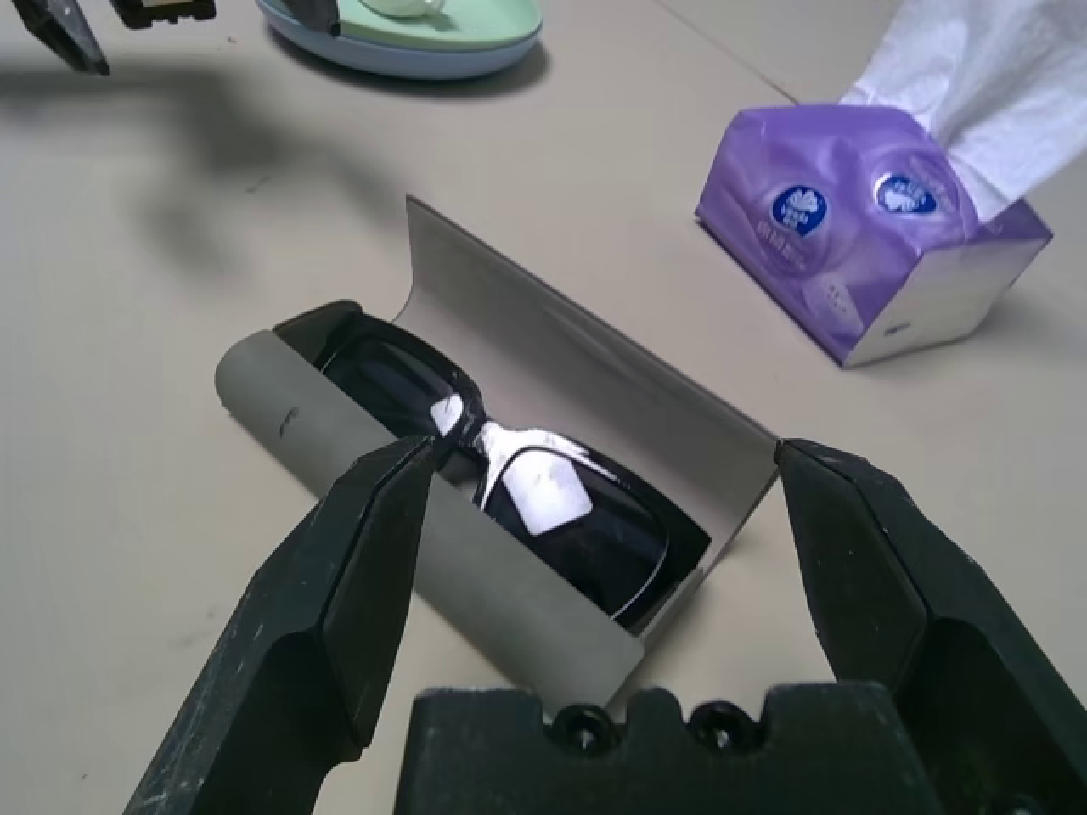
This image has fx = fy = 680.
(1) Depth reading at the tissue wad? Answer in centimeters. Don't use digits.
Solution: Twenty-eight centimetres.
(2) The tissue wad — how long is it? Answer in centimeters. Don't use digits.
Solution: Fifteen centimetres.
